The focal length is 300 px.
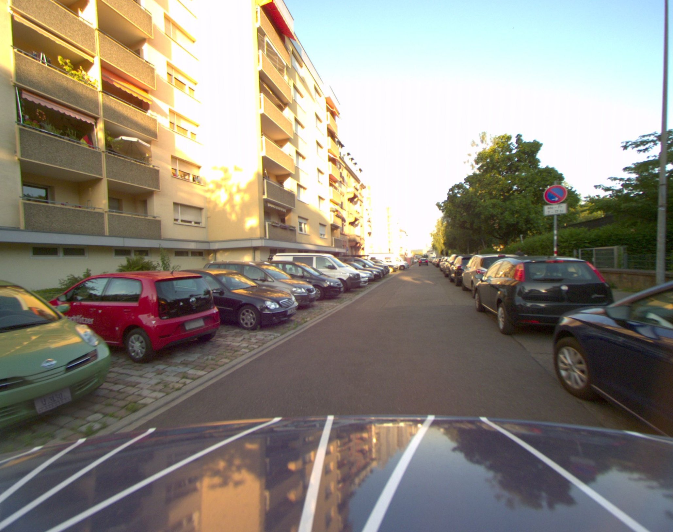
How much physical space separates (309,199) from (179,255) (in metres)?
12.6

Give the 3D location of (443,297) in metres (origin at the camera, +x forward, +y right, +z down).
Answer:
(11.65, 4.14, 1.24)

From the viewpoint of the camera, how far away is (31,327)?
3.72 metres

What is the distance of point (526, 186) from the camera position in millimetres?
26434

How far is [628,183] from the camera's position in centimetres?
1502

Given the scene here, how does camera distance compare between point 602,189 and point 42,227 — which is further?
point 602,189

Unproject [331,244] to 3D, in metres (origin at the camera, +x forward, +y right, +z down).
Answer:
(32.84, -0.59, -2.33)

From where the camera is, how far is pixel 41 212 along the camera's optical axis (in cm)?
1125

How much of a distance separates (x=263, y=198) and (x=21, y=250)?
37.5ft

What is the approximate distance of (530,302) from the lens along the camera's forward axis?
5.12 m

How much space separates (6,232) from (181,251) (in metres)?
8.00

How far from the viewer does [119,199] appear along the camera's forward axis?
15.8m

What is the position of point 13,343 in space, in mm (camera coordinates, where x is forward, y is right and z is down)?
(3278, -3648, 874)

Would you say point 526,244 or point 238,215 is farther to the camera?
point 526,244

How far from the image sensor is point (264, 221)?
19.2 metres

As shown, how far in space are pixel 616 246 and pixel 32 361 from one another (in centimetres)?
1942

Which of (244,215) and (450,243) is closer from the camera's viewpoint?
(244,215)

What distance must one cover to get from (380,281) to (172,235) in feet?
46.4

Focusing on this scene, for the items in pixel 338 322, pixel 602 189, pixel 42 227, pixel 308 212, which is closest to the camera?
pixel 338 322

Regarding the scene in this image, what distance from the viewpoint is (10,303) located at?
3.76 m

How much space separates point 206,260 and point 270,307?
14373 millimetres

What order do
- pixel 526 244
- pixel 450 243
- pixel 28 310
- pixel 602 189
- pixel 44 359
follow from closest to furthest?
pixel 44 359 < pixel 28 310 < pixel 602 189 < pixel 526 244 < pixel 450 243

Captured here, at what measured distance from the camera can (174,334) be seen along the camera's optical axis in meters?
4.94
